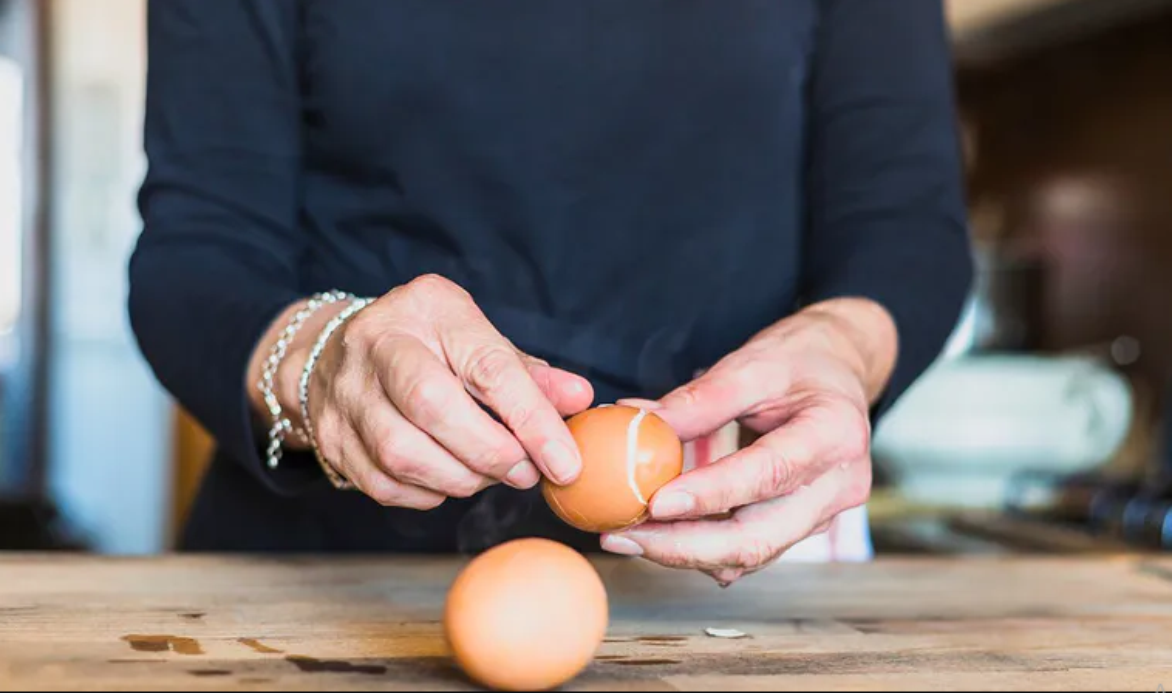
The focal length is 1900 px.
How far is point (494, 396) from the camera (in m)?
0.61
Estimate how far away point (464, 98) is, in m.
0.80
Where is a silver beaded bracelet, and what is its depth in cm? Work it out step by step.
Position in the image: (305, 387)
Opposite edges: (330, 481), (351, 299)
Size in the image = √((351 - 330)² + (481 - 299)²) = 183 px
True size ≈ 6.5 cm
Depth = focal length · true size / size in the image = 1900 · 6.5 / 183 = 67.5 cm
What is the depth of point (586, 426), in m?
0.65
